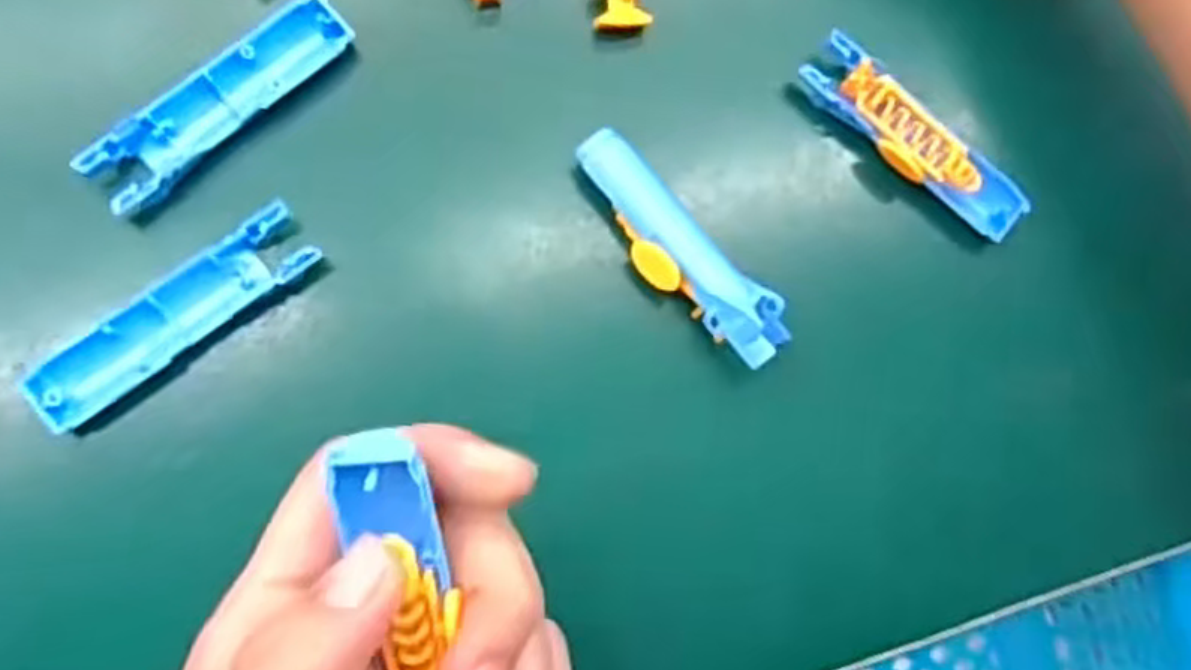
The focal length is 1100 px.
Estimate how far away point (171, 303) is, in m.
0.28
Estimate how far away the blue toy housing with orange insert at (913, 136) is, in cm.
32.3
